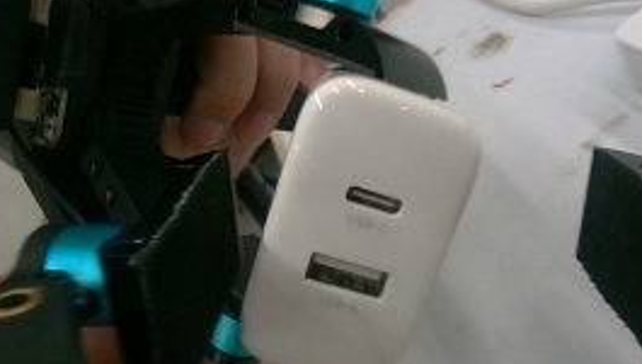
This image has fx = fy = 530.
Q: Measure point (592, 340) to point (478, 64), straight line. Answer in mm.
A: approx. 223 mm
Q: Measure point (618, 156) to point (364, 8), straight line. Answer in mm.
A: approx. 60 mm
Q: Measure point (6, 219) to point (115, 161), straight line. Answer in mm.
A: approx. 1379 mm
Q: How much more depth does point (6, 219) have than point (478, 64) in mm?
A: approx. 987 mm
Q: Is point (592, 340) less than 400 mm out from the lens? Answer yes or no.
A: yes
